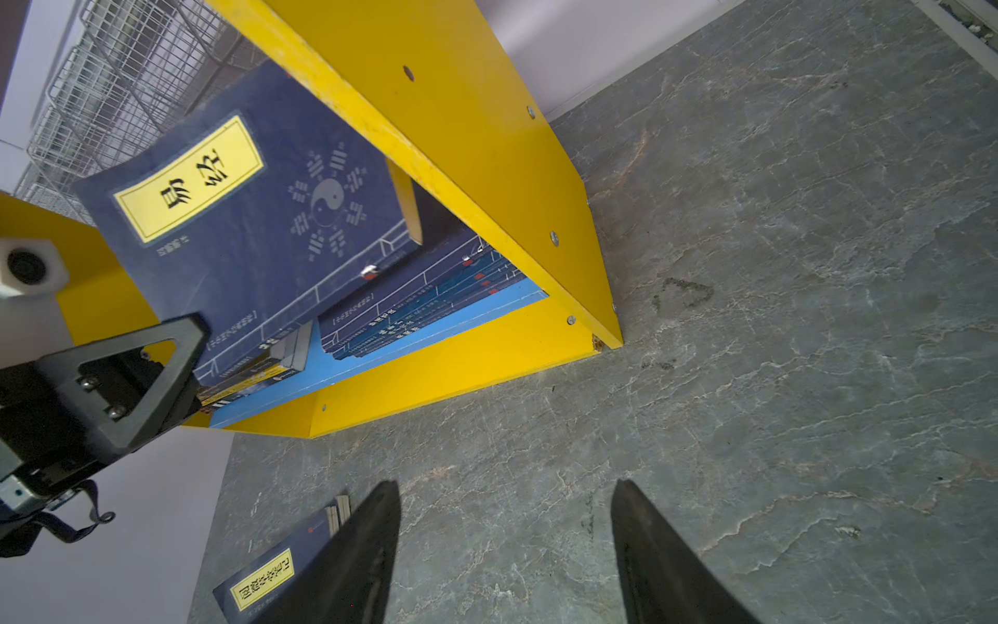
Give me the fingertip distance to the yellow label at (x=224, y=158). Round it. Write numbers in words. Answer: Twenty-three centimetres.
